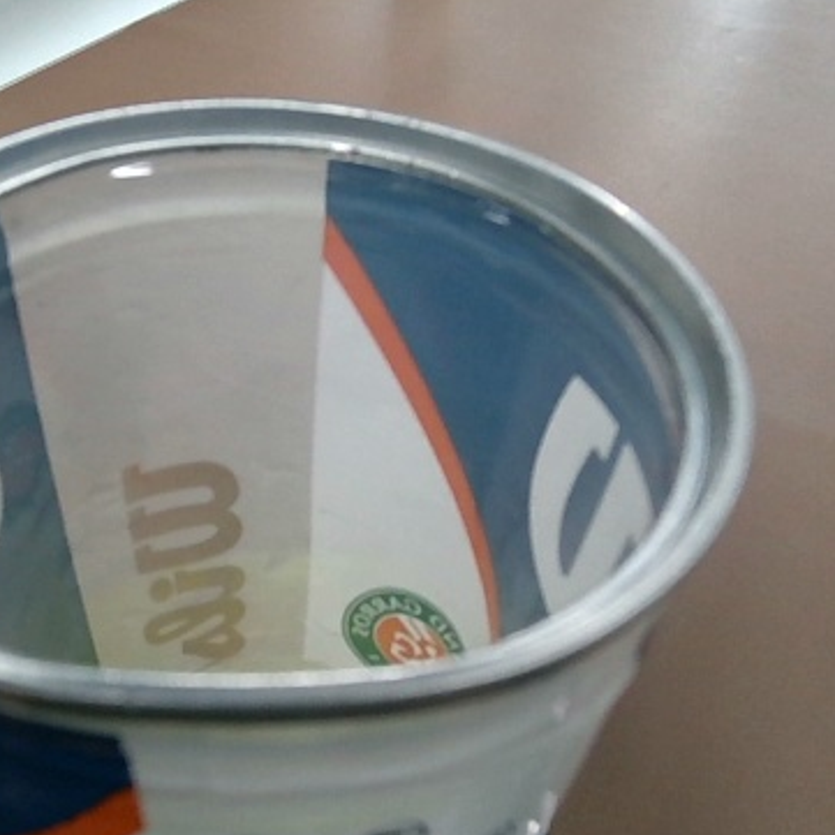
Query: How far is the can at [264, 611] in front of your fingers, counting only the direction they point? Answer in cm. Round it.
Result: 2
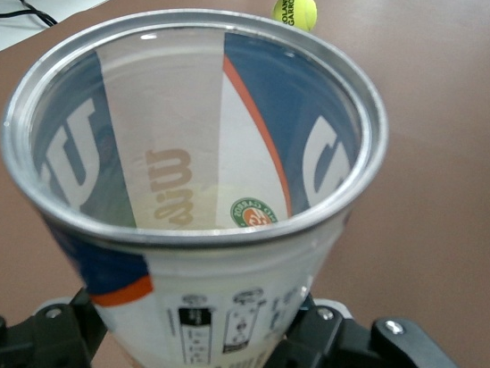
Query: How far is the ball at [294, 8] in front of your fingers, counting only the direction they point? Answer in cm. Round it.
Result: 36
